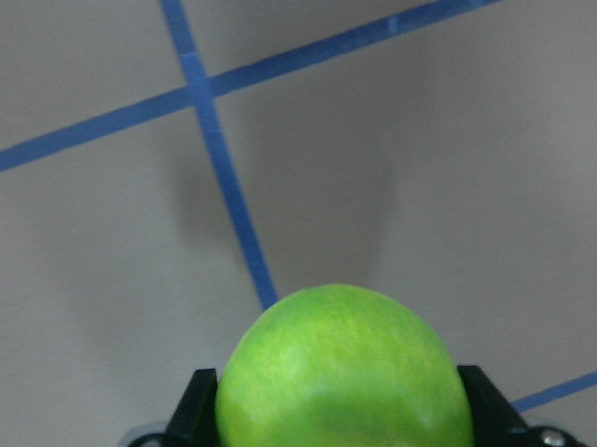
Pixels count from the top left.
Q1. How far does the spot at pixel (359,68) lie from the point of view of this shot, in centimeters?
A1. I'd estimate 22 cm.

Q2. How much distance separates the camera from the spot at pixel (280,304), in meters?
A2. About 0.17 m from the camera.

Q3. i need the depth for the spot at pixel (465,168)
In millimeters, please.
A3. Maybe 236 mm.

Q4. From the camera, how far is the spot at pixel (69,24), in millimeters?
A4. Depth: 203 mm.

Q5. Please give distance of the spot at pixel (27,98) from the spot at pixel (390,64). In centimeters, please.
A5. It's about 18 cm.

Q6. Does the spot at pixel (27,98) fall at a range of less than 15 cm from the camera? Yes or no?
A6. no

